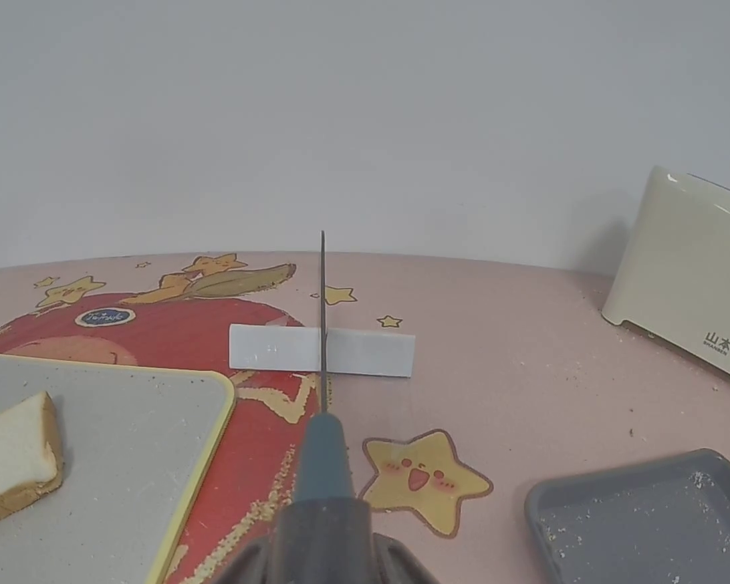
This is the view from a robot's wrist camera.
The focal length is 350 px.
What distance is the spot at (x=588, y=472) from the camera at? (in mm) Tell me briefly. 151mm, roughly.
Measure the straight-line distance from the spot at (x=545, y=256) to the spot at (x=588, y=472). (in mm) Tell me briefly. ~357mm
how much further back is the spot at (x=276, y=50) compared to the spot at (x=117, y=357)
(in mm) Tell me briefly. The spot at (x=276, y=50) is farther by 136mm.
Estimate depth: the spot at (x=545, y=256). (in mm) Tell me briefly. The camera is 454mm from the spot at (x=545, y=256).
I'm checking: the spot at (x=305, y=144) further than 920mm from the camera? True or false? false
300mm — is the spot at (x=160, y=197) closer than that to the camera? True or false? false
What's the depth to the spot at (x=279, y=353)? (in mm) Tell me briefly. The camera is 208mm from the spot at (x=279, y=353).
